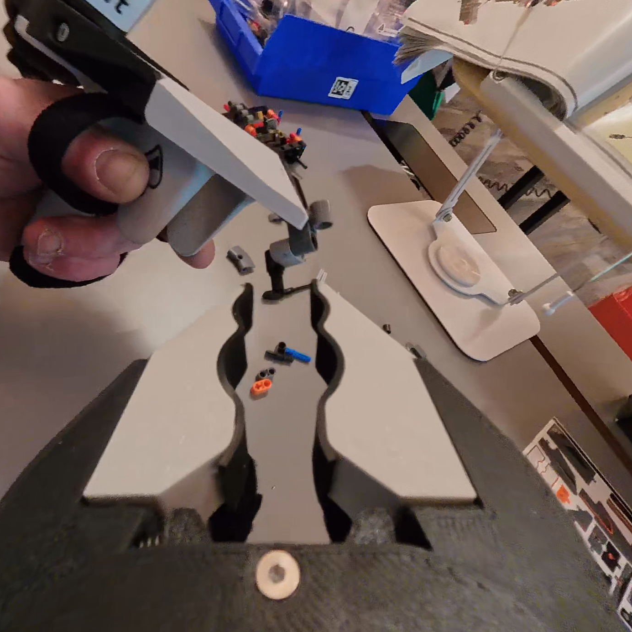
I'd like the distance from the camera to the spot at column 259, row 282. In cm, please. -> 33.5 centimeters
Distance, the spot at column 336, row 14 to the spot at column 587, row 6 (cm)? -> 32.5 centimeters
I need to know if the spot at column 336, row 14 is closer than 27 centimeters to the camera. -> no
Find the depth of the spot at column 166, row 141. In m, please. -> 0.130 meters
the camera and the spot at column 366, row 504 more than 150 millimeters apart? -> no
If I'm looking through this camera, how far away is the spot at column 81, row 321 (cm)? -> 24.5 centimeters
